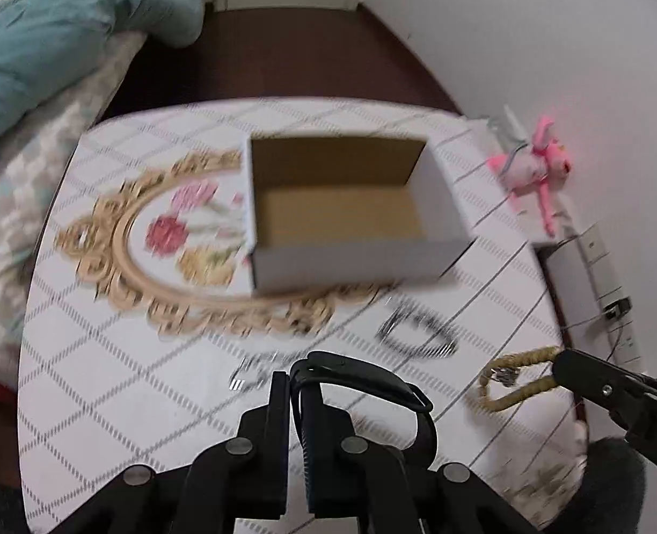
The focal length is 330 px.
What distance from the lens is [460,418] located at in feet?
0.817

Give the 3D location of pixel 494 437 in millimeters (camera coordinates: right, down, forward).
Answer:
(156, 149, 244)

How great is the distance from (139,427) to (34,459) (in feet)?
0.402

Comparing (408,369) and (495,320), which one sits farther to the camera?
(495,320)

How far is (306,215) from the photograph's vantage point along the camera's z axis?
1.035ft

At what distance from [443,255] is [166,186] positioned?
282 millimetres

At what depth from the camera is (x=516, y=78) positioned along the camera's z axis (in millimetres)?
780

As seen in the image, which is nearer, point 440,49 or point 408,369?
point 408,369

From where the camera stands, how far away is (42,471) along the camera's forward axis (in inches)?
6.23

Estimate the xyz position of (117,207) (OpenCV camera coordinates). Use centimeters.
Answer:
(-21.9, -6.8, 29.1)

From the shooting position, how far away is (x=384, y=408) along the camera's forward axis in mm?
245

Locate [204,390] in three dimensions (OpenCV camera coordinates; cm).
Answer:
(-9.4, 9.5, 22.8)

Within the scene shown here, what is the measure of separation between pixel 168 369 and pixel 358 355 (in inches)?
6.08

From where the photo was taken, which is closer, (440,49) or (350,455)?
(350,455)

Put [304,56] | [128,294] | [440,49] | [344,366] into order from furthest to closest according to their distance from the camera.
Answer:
[304,56] → [440,49] → [128,294] → [344,366]

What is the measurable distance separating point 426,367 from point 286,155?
0.765ft

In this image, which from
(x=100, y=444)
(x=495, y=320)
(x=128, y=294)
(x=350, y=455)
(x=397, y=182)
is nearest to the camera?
(x=350, y=455)

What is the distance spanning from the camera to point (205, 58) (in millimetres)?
1219

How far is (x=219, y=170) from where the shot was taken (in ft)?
1.085

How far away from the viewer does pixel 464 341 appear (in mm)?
283

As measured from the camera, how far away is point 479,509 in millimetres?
54

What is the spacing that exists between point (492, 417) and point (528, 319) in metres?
0.117

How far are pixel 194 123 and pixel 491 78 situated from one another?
1.022m
